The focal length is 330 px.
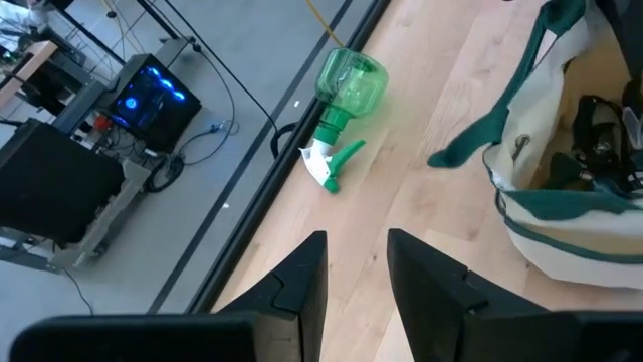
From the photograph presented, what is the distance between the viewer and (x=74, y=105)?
81.43 inches

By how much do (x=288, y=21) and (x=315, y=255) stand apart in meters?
2.777

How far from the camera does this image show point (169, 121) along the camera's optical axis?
7.526 feet

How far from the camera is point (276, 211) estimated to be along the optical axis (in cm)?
43.2

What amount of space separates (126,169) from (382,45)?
2013 millimetres

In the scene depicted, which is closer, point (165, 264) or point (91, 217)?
point (165, 264)

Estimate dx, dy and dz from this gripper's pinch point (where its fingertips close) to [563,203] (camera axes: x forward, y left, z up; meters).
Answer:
(0.085, -0.134, 0.007)

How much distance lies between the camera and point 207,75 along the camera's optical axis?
2.654m

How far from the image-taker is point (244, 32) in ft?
9.079

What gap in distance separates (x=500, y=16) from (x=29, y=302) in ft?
9.580

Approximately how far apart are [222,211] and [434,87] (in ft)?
4.986

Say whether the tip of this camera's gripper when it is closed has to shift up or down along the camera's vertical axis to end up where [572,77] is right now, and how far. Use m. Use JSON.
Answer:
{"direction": "up", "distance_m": 0.111}

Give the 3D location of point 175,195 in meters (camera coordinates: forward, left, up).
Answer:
(2.008, 0.921, -0.069)

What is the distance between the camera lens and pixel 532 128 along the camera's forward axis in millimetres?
211

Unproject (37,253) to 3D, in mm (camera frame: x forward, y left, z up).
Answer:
(2086, 1856, -450)

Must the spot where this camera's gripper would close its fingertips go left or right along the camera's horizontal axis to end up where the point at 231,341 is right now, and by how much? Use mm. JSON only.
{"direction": "left", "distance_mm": 20}

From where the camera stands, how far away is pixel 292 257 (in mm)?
83

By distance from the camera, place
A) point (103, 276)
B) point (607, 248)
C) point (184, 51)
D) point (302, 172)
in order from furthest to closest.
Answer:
point (184, 51), point (103, 276), point (302, 172), point (607, 248)

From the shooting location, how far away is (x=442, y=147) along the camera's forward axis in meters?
0.371

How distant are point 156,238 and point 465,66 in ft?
6.311

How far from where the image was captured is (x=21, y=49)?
1972 millimetres

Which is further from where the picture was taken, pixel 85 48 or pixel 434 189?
pixel 85 48

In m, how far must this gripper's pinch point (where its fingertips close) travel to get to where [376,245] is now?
0.246

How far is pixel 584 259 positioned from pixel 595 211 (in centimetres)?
4.5

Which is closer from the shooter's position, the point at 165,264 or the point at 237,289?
the point at 237,289

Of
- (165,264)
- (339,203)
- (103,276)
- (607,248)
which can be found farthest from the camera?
(103,276)

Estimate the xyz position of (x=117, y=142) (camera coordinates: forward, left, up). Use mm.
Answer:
(2230, 1430, 291)
